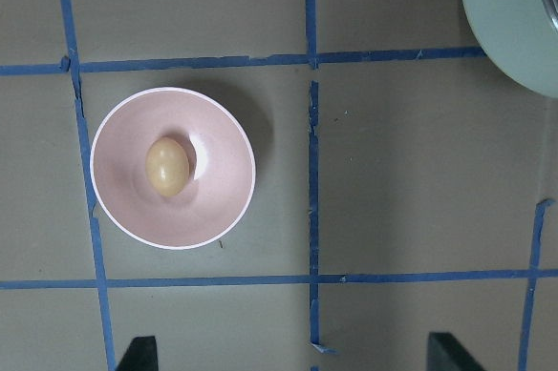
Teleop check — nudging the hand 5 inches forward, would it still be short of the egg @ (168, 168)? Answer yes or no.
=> yes
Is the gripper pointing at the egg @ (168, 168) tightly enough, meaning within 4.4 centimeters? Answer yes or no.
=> no
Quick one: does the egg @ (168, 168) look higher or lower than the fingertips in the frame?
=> higher
